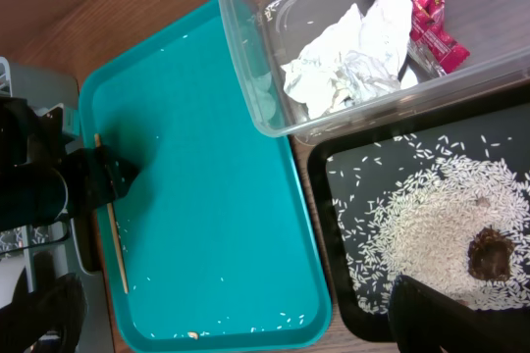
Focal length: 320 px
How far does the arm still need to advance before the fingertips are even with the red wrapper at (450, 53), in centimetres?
Roughly 19.2 centimetres ahead of the tips.
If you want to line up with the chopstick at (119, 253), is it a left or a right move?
Left, I think.
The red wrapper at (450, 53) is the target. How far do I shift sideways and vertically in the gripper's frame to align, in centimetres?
Move the gripper 16.6 centimetres right and 5.5 centimetres up.
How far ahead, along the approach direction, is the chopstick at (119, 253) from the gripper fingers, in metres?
About 0.296 metres along the axis.
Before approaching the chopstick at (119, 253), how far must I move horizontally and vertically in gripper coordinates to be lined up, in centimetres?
Aligning the claw with the chopstick at (119, 253) in the gripper's own frame takes 17.0 centimetres left and 22.1 centimetres down.
